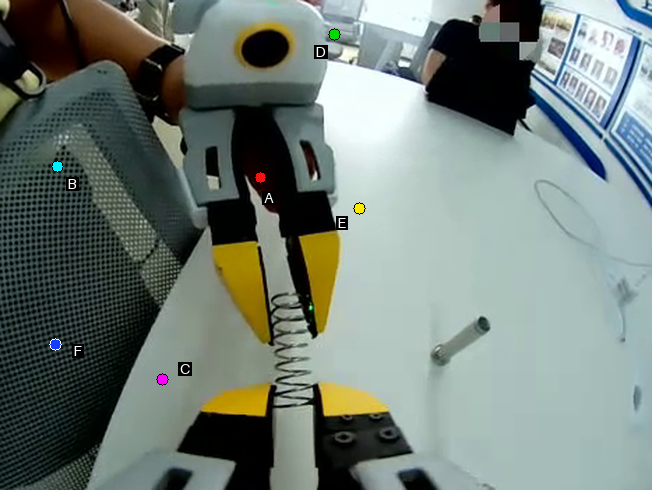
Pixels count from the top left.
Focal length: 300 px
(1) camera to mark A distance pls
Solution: 18.4 centimetres
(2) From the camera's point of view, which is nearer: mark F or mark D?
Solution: mark F
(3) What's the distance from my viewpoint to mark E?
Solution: 28.7 centimetres
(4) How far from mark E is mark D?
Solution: 290.3 centimetres
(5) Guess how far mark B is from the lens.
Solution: 12.0 centimetres
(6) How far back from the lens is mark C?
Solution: 15.6 centimetres
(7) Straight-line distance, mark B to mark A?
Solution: 13.7 centimetres
